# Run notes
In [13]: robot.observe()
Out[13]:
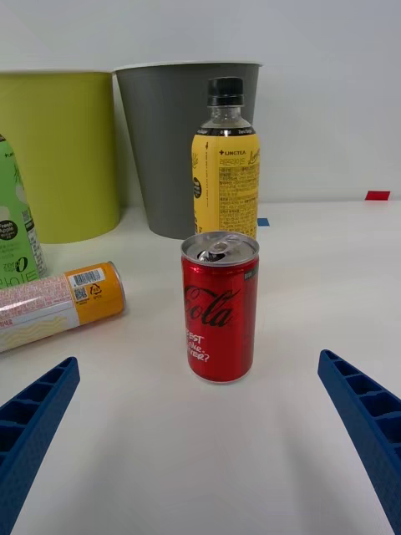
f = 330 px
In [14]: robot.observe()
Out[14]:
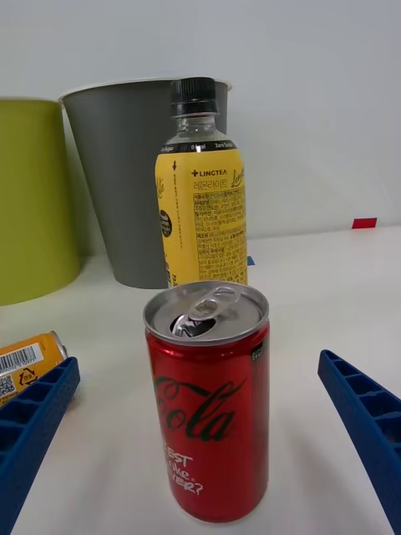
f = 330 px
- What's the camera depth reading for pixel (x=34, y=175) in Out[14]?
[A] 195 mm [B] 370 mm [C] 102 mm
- B
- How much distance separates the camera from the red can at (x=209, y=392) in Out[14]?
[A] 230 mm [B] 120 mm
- B
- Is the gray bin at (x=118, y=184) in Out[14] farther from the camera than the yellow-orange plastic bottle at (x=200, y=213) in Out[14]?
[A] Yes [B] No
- A
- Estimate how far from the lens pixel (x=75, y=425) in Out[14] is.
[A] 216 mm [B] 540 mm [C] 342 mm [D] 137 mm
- A
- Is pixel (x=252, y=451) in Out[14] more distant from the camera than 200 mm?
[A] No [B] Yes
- A
